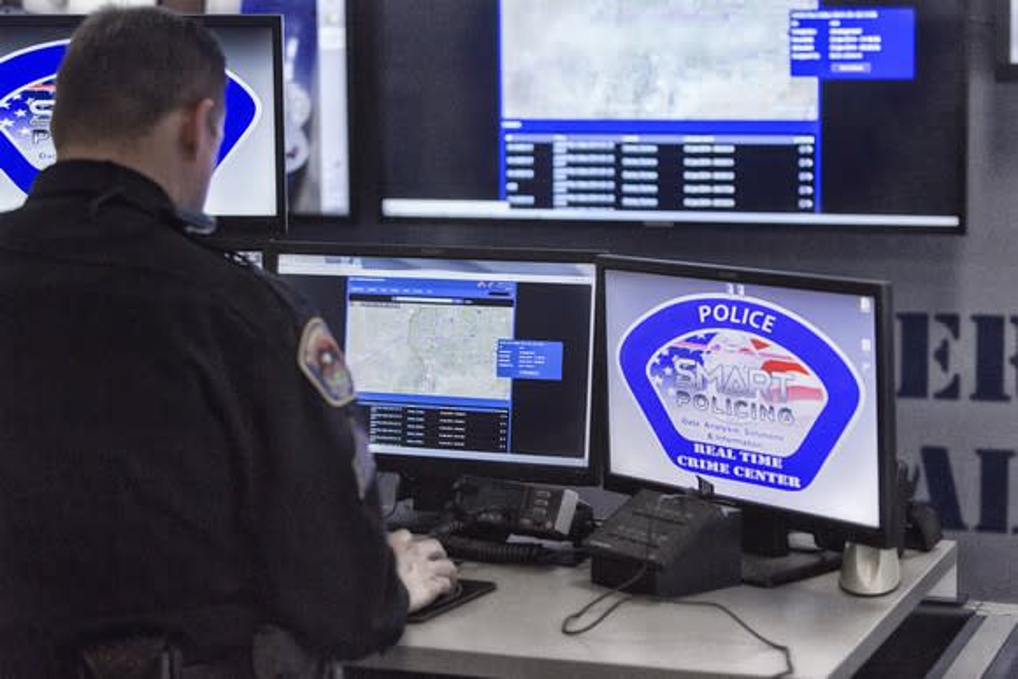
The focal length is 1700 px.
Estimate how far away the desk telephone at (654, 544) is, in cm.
237.9
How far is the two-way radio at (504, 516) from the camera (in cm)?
258.2
